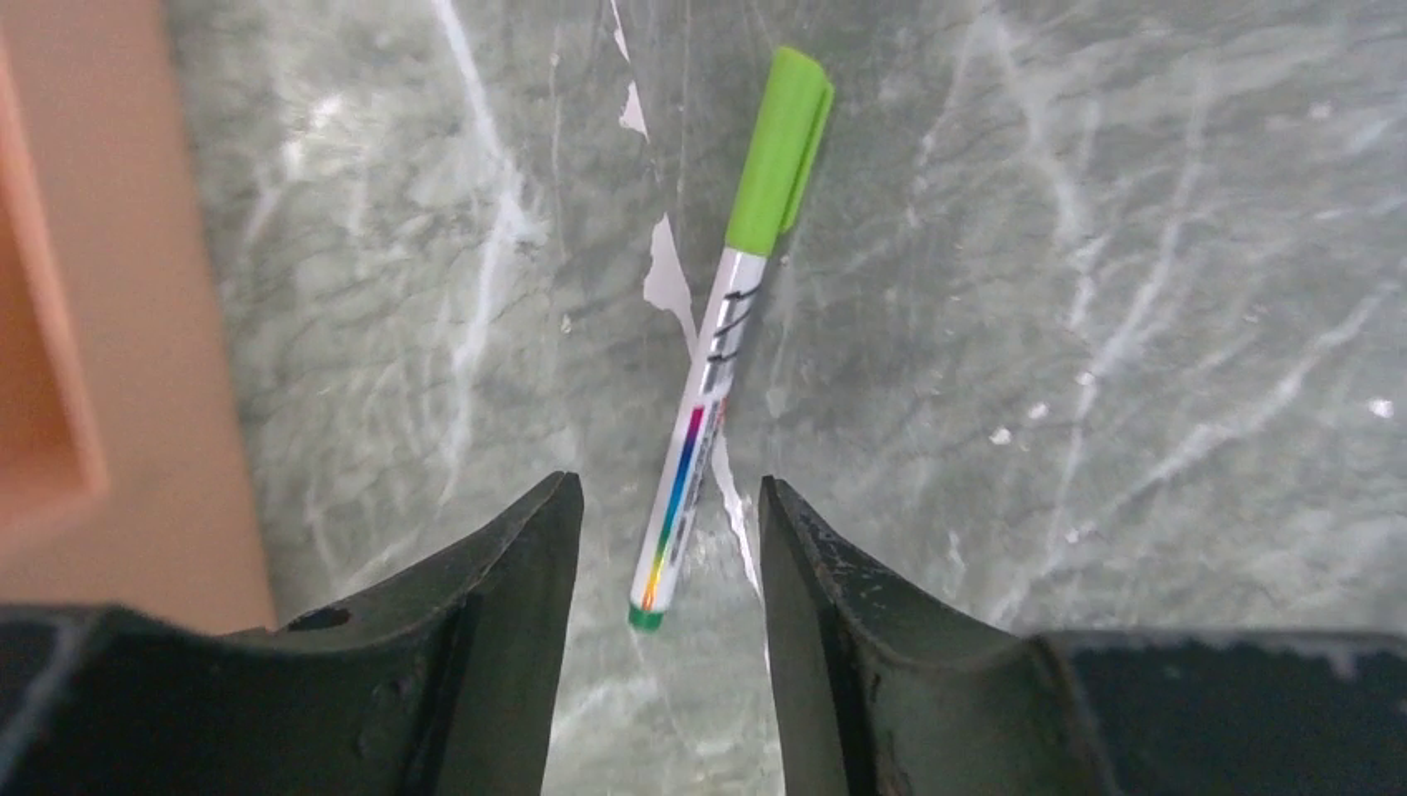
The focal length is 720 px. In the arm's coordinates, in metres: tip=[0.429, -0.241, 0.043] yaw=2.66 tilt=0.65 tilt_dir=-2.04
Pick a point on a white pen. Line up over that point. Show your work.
White pen: pixel (697, 435)
Spot straight below the gripper: (677, 452)
Gap right in the picture ≈ 0.004 m
Gap up in the picture ≈ 0.005 m
Picture right, in the arm's axes = (cos(yaw), sin(yaw)) = (cos(2.66), sin(2.66)) = (-0.886, 0.463)
Picture up, in the arm's axes = (-sin(yaw), cos(yaw)) = (-0.463, -0.886)
Move = gap right * picture right + gap up * picture up = 0.004 * (-0.886, 0.463) + 0.005 * (-0.463, -0.886) = (-0.006, -0.003) m
New position = tip + move = (0.429, -0.241) + (-0.006, -0.003) = (0.423, -0.244) m
Length of the move = sqrt((-0.006)^2 + (-0.003)^2) = 0.007 m
Lined up already (within 0.02 m)? 0.007 < 0.02, so yes
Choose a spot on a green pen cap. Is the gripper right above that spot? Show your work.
Green pen cap: pixel (780, 148)
Spot straight below the gripper: (677, 452)
Gap right in the picture ≈ 0.022 m
Gap up in the picture ≈ 0.069 m
Picture right, in the arm's axes = (cos(yaw), sin(yaw)) = (cos(2.66), sin(2.66)) = (-0.886, 0.463)
Picture up, in the arm's axes = (-sin(yaw), cos(yaw)) = (-0.463, -0.886)
Move = gap right * picture right + gap up * picture up = 0.022 * (-0.886, 0.463) + 0.069 * (-0.463, -0.886) = (-0.051, -0.051) m
New position = tip + move = (0.429, -0.241) + (-0.051, -0.051) = (0.378, -0.292) m
Length of the move = sqrt((-0.051)^2 + (-0.051)^2) = 0.072 m
Lined up (within 0.02 m)? 0.072 >= 0.02, so no
